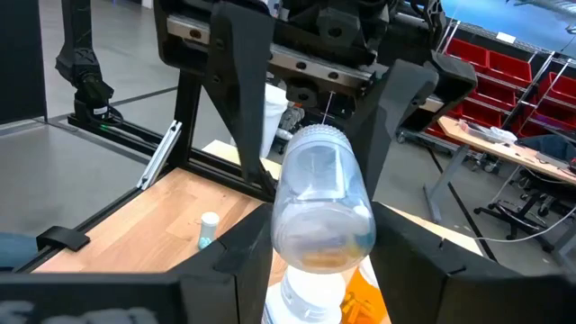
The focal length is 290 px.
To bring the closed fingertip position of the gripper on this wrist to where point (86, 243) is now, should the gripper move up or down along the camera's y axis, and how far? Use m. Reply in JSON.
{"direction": "down", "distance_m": 0.095}

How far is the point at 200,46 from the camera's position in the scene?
0.170 metres

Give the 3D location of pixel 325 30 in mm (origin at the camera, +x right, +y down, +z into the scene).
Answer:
(20, -72, 156)

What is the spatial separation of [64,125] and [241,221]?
2.639 meters

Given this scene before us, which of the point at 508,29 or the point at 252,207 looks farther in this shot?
the point at 508,29

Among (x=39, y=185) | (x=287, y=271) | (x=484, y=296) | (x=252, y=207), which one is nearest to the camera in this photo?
(x=484, y=296)

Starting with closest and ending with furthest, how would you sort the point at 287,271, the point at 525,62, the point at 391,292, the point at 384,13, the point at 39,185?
the point at 391,292
the point at 384,13
the point at 287,271
the point at 39,185
the point at 525,62

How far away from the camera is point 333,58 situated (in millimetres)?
169

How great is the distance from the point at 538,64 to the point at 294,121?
10.737 ft

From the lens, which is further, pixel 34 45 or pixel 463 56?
pixel 463 56

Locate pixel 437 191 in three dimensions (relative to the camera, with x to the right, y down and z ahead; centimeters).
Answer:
(140.7, 26.2, 272.6)

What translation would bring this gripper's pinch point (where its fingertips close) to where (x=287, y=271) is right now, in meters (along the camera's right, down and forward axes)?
(-0.011, 0.050, 0.074)

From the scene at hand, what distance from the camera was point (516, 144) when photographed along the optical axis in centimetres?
247.3

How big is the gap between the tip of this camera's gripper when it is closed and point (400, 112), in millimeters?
75

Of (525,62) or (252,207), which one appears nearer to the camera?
(252,207)

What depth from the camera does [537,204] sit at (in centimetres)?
309.5

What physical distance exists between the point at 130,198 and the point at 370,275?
447 millimetres

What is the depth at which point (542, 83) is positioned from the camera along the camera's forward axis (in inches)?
143.26

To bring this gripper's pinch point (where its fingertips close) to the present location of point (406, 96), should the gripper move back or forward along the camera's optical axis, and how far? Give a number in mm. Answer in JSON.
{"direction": "forward", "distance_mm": 42}

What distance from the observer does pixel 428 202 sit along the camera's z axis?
2.730 metres

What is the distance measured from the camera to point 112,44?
3910 millimetres

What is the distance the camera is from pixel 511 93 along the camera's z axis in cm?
367.5

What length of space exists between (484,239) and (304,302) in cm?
290.1

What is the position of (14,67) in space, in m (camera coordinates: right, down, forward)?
(-1.672, -0.588, 1.753)

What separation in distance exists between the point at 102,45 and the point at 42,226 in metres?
3.303

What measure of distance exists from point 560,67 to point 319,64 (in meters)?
4.932

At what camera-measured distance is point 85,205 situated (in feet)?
5.037
